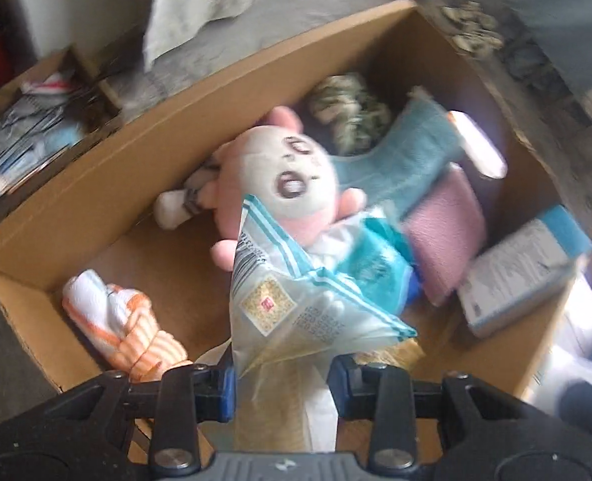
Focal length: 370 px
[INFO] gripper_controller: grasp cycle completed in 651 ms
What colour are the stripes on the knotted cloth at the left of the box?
Orange.

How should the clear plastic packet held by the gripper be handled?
Gently, to avoid tearing it.

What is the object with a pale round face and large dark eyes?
It is a plush toy.

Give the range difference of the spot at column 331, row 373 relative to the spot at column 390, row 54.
-22.0 cm.

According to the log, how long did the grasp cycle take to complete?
The grasp cycle took 651 ms to complete.

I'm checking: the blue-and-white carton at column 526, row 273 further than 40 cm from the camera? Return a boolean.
False

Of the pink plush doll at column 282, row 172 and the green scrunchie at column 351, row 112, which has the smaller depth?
The pink plush doll.

